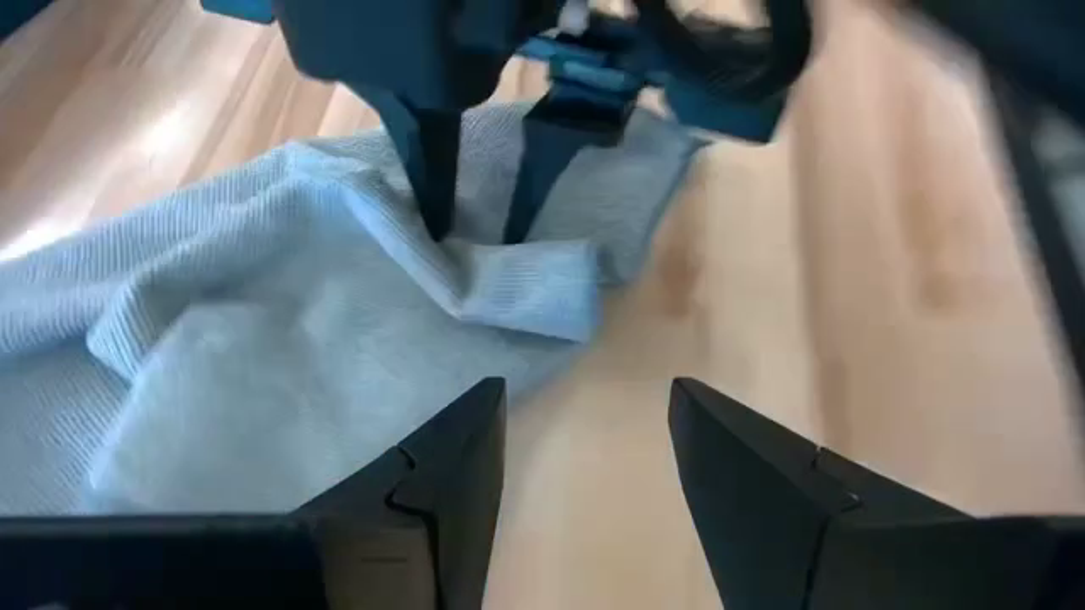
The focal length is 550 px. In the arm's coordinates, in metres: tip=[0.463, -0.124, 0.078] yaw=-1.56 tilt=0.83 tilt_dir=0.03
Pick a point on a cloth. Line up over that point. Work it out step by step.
Cloth: at (314, 366)
Where the gripper would land: (582, 486)
Offset right in the picture ≈ -0.098 m
Offset up in the picture ≈ 0.041 m
Picture right, in the arm's axes = (cos(yaw), sin(yaw)) = (cos(-1.56), sin(-1.56)) = (0.011, -1.000)
Picture up, in the arm's axes = (-sin(yaw), cos(yaw)) = (1.000, 0.011)
Move = offset right × picture right + offset up × picture up = -0.098 × (0.011, -1.000) + 0.041 × (1.000, 0.011) = (0.040, 0.098) m
Target = tip + move = (0.463, -0.124) + (0.040, 0.098) = (0.503, -0.026) m
Distance to move = √(0.040² + 0.098²) = 0.106 m
Already lined up (within 0.02 m)? 0.106 ≥ 0.02, so no
